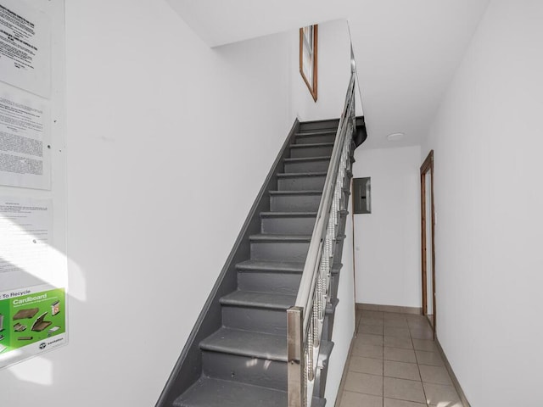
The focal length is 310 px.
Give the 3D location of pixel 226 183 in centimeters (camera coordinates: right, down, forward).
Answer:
(-37, -16, 256)

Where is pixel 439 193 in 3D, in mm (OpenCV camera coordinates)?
(1871, -109, 3494)

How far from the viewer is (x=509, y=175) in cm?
159

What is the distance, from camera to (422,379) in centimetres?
311

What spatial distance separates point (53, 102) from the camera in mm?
1191

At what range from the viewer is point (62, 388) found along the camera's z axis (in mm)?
1199

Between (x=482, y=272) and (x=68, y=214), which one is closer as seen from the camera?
(x=68, y=214)

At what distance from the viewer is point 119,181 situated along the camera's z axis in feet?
4.91

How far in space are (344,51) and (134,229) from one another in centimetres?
528

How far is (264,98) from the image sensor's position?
3.42m

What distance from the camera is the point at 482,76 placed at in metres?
1.99

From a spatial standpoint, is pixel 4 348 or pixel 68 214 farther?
pixel 68 214

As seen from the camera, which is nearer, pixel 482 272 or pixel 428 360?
pixel 482 272

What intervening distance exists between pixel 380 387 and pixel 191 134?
287 cm

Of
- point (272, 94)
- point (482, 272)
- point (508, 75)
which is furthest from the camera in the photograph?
point (272, 94)

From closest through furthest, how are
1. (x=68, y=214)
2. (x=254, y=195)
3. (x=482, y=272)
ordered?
(x=68, y=214) → (x=482, y=272) → (x=254, y=195)

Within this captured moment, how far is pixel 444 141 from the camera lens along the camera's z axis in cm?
320

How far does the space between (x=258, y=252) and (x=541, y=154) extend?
6.91 feet

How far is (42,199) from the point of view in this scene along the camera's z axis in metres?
1.14

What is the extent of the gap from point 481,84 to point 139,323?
249 cm

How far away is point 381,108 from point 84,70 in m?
2.96

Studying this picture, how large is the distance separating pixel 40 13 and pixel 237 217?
189 cm

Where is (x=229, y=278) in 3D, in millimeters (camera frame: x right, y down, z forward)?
(-335, 598, 2494)
